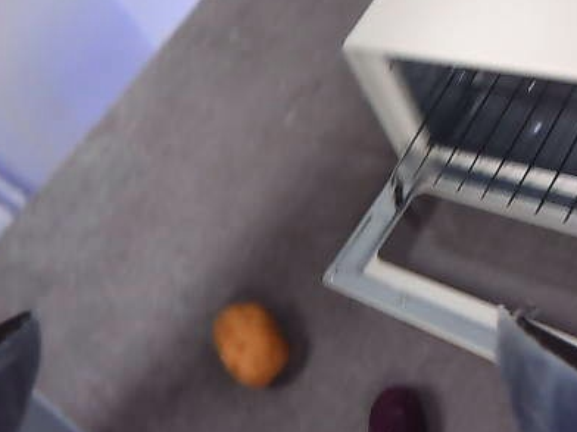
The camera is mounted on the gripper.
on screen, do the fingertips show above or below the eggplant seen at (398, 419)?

above

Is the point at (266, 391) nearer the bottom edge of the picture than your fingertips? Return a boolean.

true

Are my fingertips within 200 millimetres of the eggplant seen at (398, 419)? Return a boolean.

false

